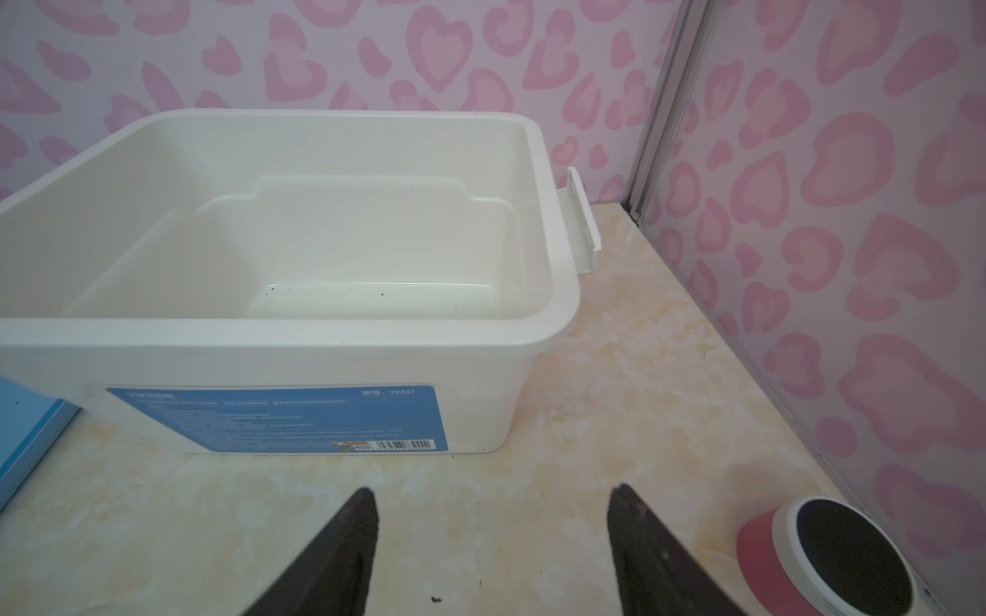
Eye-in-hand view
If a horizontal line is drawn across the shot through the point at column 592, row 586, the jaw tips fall above it.
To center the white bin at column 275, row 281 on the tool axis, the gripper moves 241 millimeters left and 63 millimeters down.
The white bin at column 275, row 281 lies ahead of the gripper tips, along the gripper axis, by 306 millimeters.
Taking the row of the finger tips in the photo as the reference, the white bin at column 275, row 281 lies above it.
